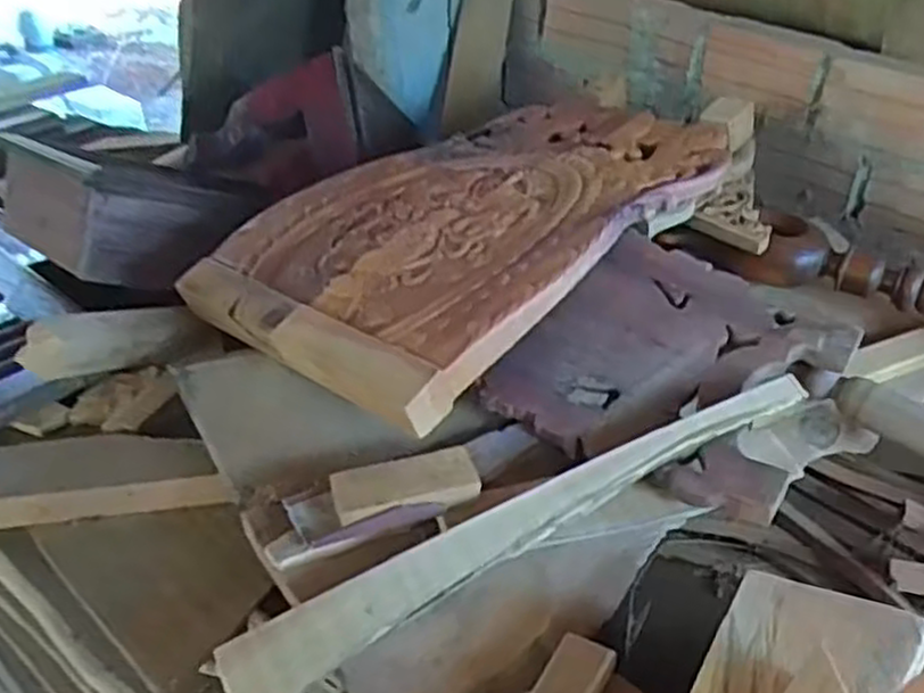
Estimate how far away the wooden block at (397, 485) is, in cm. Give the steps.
Opposite edges: (332, 501), (477, 469)
Actual span ≈ 11.6 cm
Apparent span = √((477 - 332)² + (501 - 469)²) = 148 px
Focal length ≈ 850 px
Distance from the camera = focal length × actual span / apparent span = 850 × 11.6 / 148 = 66.6 cm
